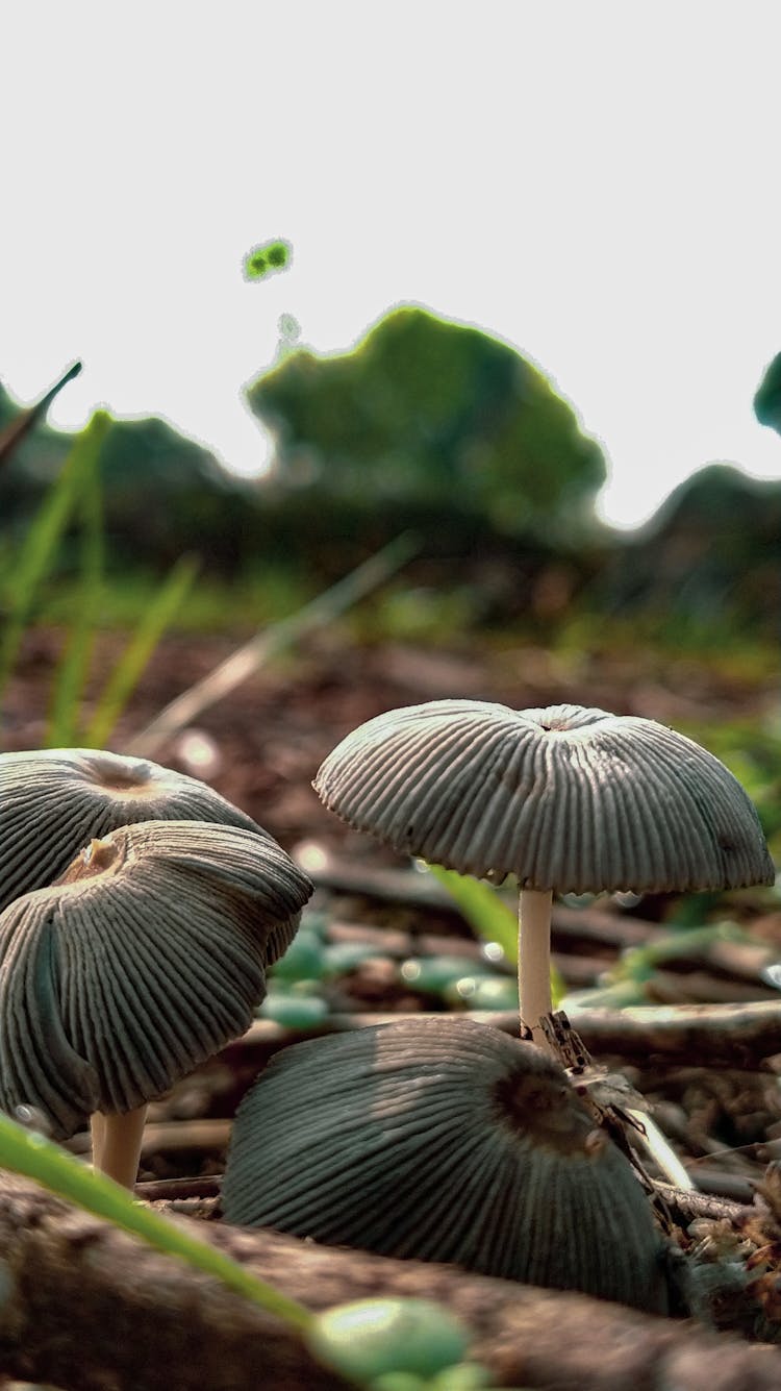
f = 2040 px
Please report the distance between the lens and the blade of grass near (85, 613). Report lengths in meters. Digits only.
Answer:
0.215
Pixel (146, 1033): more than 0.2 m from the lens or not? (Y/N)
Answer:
N
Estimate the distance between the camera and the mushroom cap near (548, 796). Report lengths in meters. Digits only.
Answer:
0.126
